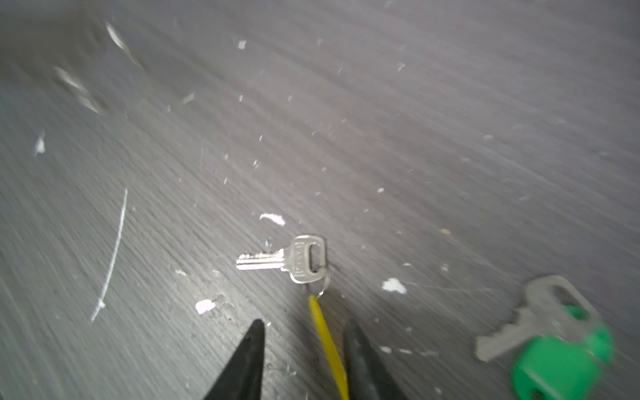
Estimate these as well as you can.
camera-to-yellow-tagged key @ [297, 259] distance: 5.1 inches
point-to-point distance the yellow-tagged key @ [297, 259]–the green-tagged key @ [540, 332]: 4.7 inches
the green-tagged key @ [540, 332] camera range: 4.1 inches
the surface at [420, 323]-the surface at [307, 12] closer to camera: the surface at [420, 323]
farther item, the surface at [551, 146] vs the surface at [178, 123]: the surface at [178, 123]
